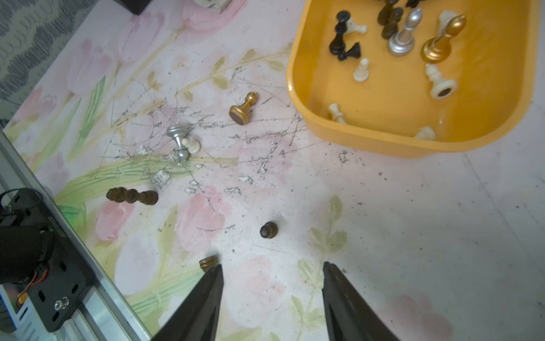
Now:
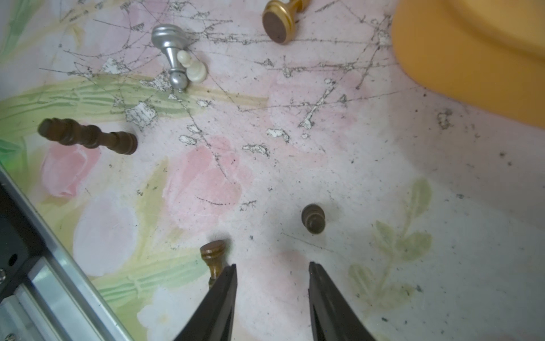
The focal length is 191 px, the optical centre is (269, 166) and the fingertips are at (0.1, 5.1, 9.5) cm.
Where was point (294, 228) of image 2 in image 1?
[260, 240]
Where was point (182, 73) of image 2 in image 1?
[185, 150]
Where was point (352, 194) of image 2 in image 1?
[294, 212]
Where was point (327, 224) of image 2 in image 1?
[281, 234]
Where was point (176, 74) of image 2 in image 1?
[182, 151]
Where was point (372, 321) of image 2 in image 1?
[317, 299]
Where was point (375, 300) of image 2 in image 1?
[316, 283]
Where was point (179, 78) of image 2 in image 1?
[183, 153]
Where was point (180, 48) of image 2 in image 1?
[183, 136]
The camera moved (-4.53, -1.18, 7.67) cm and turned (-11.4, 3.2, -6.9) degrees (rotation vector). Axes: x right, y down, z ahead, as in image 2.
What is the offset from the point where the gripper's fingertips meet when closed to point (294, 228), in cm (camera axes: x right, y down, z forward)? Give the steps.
Same point in image 1: (260, 240)
Lens distortion: small
Without the rotation = (260, 240) rotated by (11.4, -3.2, 6.9) degrees = (244, 197)
Parallax in x = 244 - 294 = -50 px
Pixels from centre = 244 - 269 = -25 px
Depth = (focal length × move right - pixels from centre × move ahead) / parallax = (191 × (-4.53) - (-25) × 7.67) / (-50) = (-865.23 - (-191.75)) / (-50) = -673.48 / (-50) = 13.5 cm
Right of the camera ≈ 1.8 cm
Down from the camera ≈ 4.1 cm
Offset = (right, down, depth) - fingertips = (1.8, 4.1, 13.5) - (0.1, 5.1, 9.5) = (1.7, -1.0, 4.0) cm
Between the fingers? no
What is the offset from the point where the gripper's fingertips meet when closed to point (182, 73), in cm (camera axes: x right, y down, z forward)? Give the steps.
Same point in image 1: (185, 150)
Lens distortion: small, but non-square pixels can throw off triangulation
Depth by eye ≈ 14.7 cm
Right of the camera ≈ -6.7 cm
Down from the camera ≈ -6.6 cm
Offset = (right, down, depth) - fingertips = (-6.7, -6.6, 14.7) - (0.1, 5.1, 9.5) = (-6.8, -11.7, 5.2) cm
Between the fingers? no
